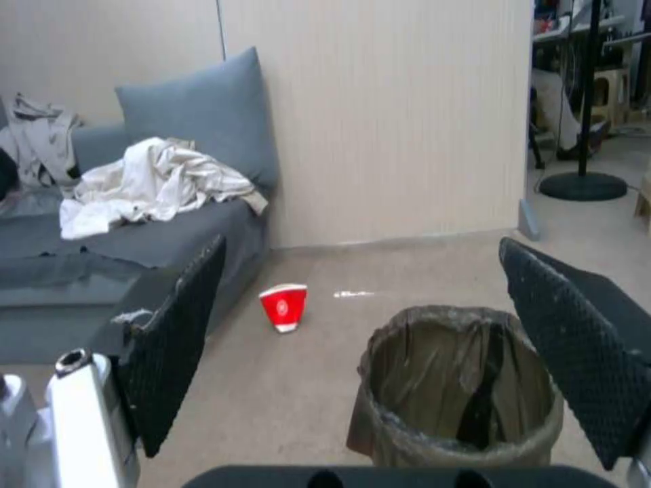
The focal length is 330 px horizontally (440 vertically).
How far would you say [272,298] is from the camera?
1039 millimetres

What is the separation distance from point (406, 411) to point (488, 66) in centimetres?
121.9

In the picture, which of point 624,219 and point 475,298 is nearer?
point 475,298

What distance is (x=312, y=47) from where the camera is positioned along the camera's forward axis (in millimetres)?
1403

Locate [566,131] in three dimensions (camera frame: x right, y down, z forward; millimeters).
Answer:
(1570, -574, 2181)

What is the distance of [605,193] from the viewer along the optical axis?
5.537 ft

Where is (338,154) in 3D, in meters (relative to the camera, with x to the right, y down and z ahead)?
(0.049, -0.312, 1.500)

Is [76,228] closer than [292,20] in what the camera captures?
Yes

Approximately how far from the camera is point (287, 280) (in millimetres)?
1338

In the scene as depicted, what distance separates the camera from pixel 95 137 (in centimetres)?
143.7

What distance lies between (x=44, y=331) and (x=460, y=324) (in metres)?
1.164

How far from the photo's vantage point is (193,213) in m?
1.154

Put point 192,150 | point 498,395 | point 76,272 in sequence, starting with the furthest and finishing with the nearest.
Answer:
point 192,150, point 76,272, point 498,395

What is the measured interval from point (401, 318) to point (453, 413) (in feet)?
0.511

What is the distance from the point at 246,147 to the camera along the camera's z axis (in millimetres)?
1388

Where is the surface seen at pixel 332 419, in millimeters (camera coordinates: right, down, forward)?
(12, 286, 740)

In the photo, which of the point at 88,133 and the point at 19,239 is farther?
the point at 88,133

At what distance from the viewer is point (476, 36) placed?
1337 mm

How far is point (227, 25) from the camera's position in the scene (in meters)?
1.412

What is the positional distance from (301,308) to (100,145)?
1.096 m

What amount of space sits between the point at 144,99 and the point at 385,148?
1027 mm

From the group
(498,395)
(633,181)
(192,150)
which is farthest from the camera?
(633,181)

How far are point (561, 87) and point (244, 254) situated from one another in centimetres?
212.8
